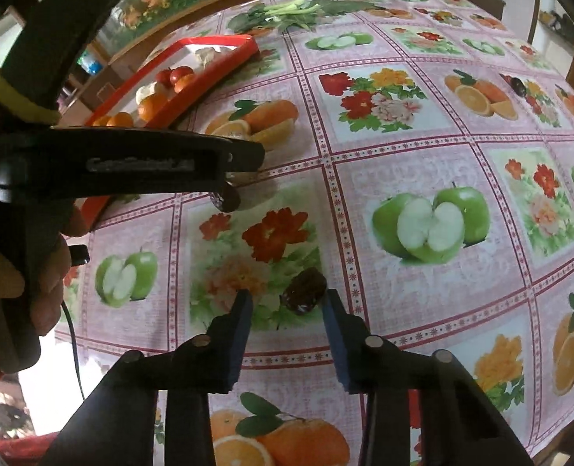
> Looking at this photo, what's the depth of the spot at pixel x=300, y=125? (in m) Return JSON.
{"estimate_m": 0.177}
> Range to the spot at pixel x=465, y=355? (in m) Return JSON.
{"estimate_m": 0.092}
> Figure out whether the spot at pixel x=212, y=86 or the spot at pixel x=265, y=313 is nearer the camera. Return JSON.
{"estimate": "spot at pixel x=265, y=313"}
